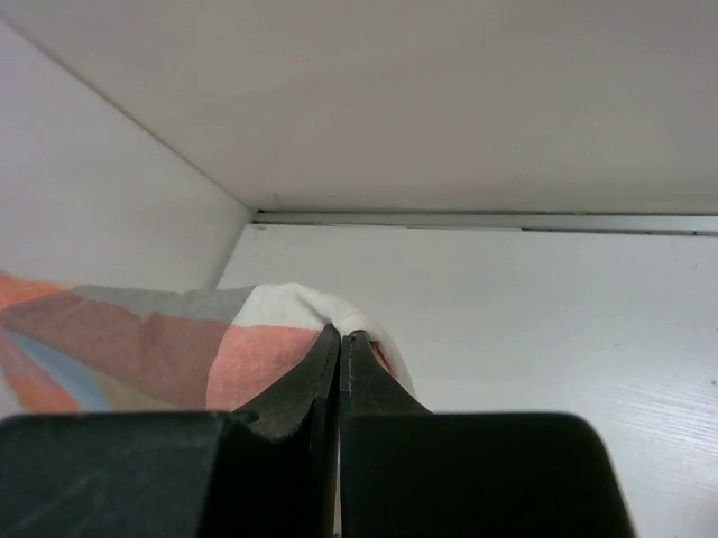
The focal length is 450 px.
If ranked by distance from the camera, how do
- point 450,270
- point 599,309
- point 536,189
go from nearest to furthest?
point 599,309 < point 536,189 < point 450,270

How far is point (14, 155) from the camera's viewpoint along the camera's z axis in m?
0.656

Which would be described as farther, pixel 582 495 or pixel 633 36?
pixel 633 36

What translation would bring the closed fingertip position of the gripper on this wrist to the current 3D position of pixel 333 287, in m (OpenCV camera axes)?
(-0.041, 0.006, 0.596)

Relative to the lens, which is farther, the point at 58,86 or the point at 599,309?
the point at 58,86

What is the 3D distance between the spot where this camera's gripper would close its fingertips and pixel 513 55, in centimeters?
37.9

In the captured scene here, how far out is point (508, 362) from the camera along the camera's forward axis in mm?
534

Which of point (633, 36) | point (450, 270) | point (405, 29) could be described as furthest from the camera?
point (450, 270)

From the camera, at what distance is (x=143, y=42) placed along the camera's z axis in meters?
0.584

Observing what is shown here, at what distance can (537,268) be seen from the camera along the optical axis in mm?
577

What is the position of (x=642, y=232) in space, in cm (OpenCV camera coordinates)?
(34.2, -4.8, 53.4)

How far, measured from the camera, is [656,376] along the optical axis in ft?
1.506

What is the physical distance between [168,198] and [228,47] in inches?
15.85

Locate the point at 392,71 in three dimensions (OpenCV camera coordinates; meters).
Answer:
(0.034, -0.221, 0.484)

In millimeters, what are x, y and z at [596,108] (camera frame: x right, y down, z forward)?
(234, -163, 436)

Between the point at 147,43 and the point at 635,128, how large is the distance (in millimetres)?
598

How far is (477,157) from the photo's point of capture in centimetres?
56.8

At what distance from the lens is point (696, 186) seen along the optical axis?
485 millimetres

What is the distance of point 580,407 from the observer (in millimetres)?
474

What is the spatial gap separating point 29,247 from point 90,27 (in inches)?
13.42

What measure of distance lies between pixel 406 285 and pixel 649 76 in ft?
1.274

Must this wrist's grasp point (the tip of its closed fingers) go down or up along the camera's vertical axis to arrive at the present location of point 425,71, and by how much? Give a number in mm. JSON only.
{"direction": "up", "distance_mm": 233}

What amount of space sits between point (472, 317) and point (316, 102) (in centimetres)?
34.9

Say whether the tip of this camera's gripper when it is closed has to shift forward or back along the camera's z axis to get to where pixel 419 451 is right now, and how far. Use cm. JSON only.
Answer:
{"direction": "back", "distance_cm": 11.8}

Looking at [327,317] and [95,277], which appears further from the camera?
[95,277]

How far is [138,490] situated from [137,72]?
76.3 centimetres

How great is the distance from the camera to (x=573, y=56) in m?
0.394
